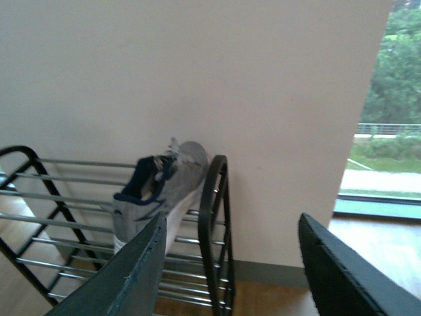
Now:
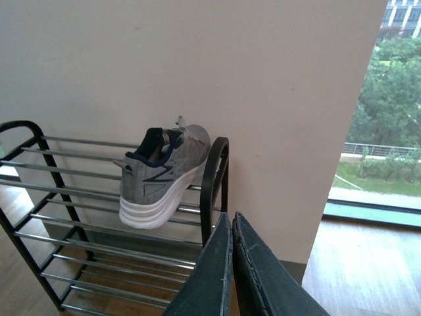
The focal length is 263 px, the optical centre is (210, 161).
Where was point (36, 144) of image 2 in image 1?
[31, 168]
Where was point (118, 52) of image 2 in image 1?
[105, 71]
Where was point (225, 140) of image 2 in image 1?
[223, 158]
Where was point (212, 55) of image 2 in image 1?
[203, 69]
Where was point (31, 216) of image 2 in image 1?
[33, 240]
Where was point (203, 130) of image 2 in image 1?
[199, 146]
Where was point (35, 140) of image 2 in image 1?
[30, 163]
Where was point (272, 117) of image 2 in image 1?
[271, 129]
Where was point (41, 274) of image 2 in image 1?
[48, 295]
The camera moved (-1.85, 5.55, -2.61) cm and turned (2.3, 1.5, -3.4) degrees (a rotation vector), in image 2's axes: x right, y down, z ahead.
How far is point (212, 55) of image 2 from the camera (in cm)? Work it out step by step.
Same point in image 1: (203, 69)
Lens distortion: small
Without the rotation = (203, 69) rotated by (-2.3, -1.5, 3.4) degrees = (201, 80)
Parallax in y = 80 - 55 = 25 px
Pixels from centre = 80 - 161 = -81 px
Depth = (focal length * move down - pixels from centre * move ahead) / parallax = (263 * 5.55 - (-81) * (-2.61)) / 25 = (1459.65 - 211.41) / 25 = 1248.24 / 25 = 49.9 cm
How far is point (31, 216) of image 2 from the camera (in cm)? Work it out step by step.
Same point in image 1: (33, 240)
Lens distortion: small
Without the rotation = (33, 240) rotated by (-2.3, -1.5, 3.4) degrees = (16, 242)
Parallax in y = 242 - 216 = 26 px
Pixels from centre = 242 - 161 = 81 px
Depth = (focal length * move down - pixels from centre * move ahead) / parallax = (263 * 5.55 - 81 * (-2.61)) / 26 = (1459.65 - (-211.41)) / 26 = 1671.06 / 26 = 64.3 cm
